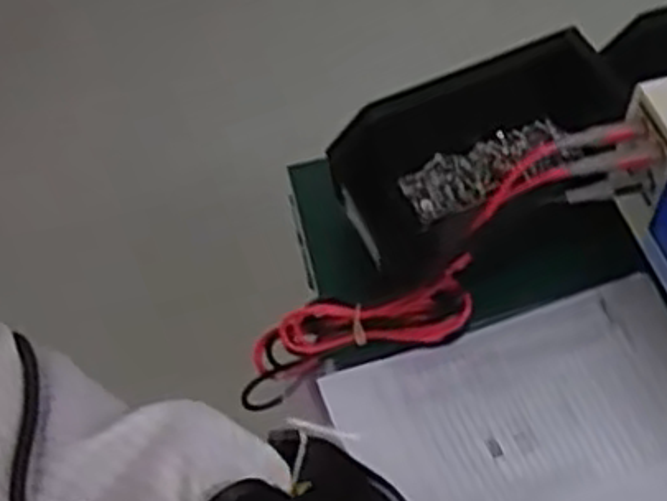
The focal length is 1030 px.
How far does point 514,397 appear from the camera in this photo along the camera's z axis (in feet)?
1.858

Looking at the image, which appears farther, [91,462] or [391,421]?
[391,421]

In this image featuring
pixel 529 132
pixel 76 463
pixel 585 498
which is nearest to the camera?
pixel 76 463

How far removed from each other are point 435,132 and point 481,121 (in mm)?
35

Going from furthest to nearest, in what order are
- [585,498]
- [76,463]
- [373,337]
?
[373,337] > [585,498] > [76,463]

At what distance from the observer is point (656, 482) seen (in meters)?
0.530

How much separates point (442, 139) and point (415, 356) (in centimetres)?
14.9

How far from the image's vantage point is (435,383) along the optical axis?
0.579 meters

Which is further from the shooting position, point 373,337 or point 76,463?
point 373,337

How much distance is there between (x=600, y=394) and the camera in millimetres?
563

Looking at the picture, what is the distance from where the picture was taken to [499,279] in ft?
2.035

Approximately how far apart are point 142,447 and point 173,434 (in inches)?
0.43

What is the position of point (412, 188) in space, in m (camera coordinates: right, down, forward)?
(0.051, -0.039, 0.659)

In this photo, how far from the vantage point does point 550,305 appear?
2.005ft

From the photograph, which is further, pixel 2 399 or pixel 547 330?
pixel 547 330

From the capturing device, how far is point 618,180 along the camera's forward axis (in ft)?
1.769

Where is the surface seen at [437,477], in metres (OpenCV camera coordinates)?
(0.056, 0.122, 0.549)

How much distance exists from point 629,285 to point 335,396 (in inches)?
7.56

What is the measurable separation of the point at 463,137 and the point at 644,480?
9.88 inches

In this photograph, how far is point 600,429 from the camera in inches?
21.68

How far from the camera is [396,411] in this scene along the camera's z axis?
57.3 cm

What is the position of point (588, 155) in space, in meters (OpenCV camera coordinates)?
(0.131, -0.049, 0.526)

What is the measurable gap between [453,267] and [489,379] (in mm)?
69
